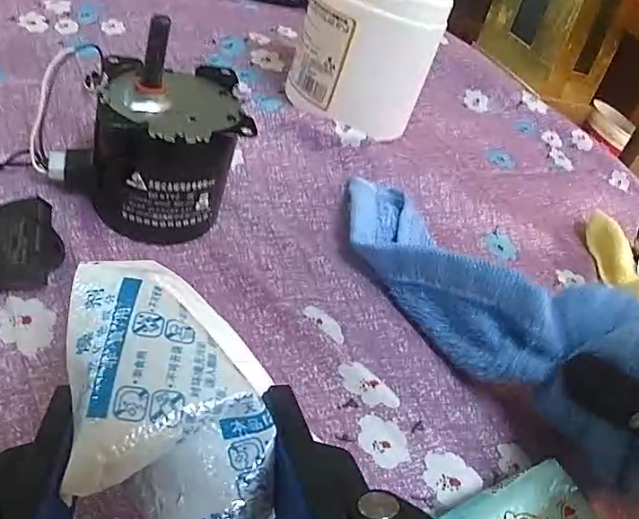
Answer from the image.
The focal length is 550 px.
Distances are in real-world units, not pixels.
Prompt: Compute the norm of the vector from the point at [349, 391] to the point at [39, 289].
Response: 12.3 cm

Prompt: I'm checking: the point at [39, 289] further than 32 cm from the camera?
Response: No

Prompt: Guess how far the point at [485, 378] is from the lens.
Response: 22.0 cm

Prompt: how far between the point at [26, 369] and the point at [243, 402]
Response: 10.4 cm

